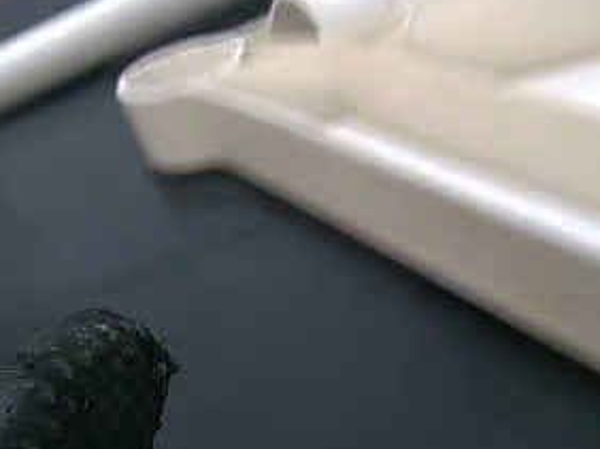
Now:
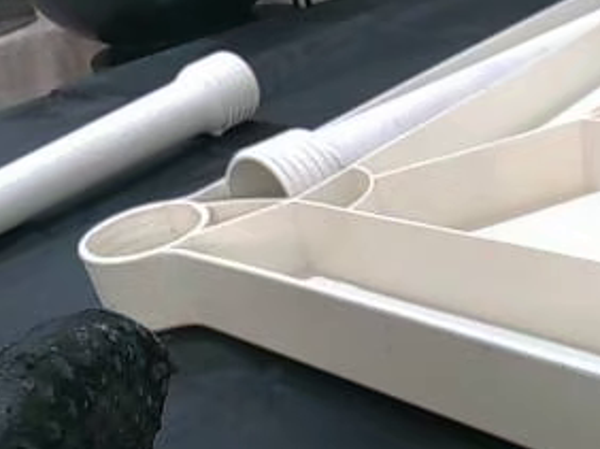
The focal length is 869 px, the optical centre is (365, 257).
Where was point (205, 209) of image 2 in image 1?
[240, 52]
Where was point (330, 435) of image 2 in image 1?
[318, 283]
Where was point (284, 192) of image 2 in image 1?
[322, 36]
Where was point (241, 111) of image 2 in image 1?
out of view
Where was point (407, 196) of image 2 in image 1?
[450, 42]
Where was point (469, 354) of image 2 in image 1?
[441, 208]
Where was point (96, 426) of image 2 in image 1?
on the gripper
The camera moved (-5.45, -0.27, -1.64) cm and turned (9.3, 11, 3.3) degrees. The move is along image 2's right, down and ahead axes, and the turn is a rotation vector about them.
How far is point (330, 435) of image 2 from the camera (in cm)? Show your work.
Same point in image 1: (318, 283)
Lens distortion: small
Without the rotation = (318, 283) rotated by (-9.3, -11, -3.3) degrees = (150, 437)
Disparity in x = 150 - 330 = -180 px
Pixels from centre = 150 - 365 = -215 px
Depth = (focal length * move right - pixels from centre * move ahead) / disparity = (869 * (-5.45) - (-215) * (-1.64)) / (-180) = (-4736.05 - 352.6) / (-180) = -5088.65 / (-180) = 28.3 cm
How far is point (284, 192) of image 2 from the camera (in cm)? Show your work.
Same point in image 1: (322, 36)
Lens distortion: small
Without the rotation = (322, 36) rotated by (-9.3, -11, -3.3) degrees = (146, 185)
Disparity in x = 146 - 284 = -138 px
Pixels from centre = 146 - 365 = -219 px
Depth = (focal length * move right - pixels from centre * move ahead) / disparity = (869 * (-5.45) - (-219) * (-1.64)) / (-138) = (-4736.05 - 359.16) / (-138) = -5095.21 / (-138) = 36.9 cm
